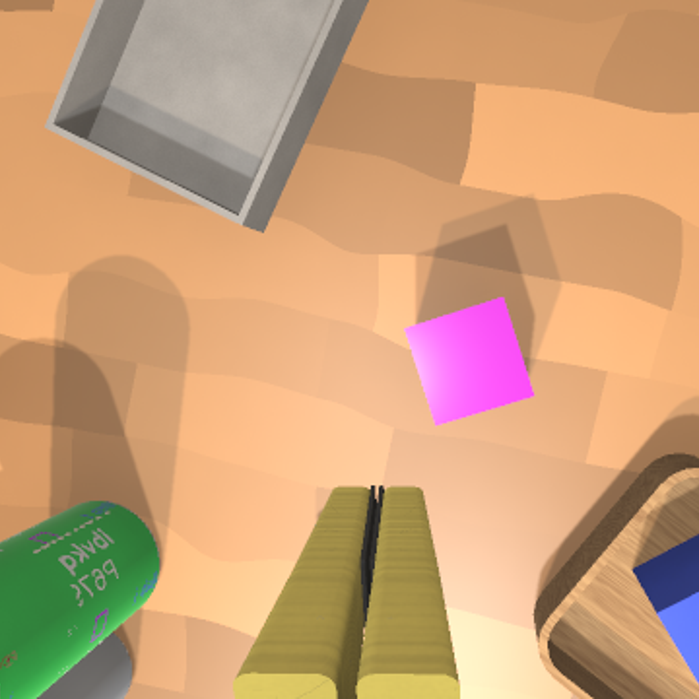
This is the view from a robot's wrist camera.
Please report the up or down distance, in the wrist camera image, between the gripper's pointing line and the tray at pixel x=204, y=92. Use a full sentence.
The up/down offset of the tray at pixel x=204, y=92 from the tool axis, in the tool frame, is 6.0 centimetres up.
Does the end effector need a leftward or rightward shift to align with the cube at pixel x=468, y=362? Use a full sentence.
The cube at pixel x=468, y=362 lies to the gripper's right.
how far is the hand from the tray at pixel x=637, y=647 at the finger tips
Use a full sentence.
The tray at pixel x=637, y=647 is located 26.3 centimetres from the end effector's fingertips.
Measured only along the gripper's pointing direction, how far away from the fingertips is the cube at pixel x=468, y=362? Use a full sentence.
In the gripper's forward direction, the gap from the tips to the cube at pixel x=468, y=362 measures 15.5 centimetres.
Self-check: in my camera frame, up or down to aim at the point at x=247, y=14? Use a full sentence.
The gripper, to aim squarely at the point at x=247, y=14, must move in the image up.
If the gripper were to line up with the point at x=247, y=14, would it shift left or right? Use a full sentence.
To center on the point at x=247, y=14, the arm must translate left.
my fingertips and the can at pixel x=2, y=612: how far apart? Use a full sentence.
The separation between the fingertips and the can at pixel x=2, y=612 measures 20.7 centimetres.
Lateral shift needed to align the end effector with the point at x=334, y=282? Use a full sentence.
The lateral offset of the point at x=334, y=282 from the gripper fingertips is 4.0 centimetres left.
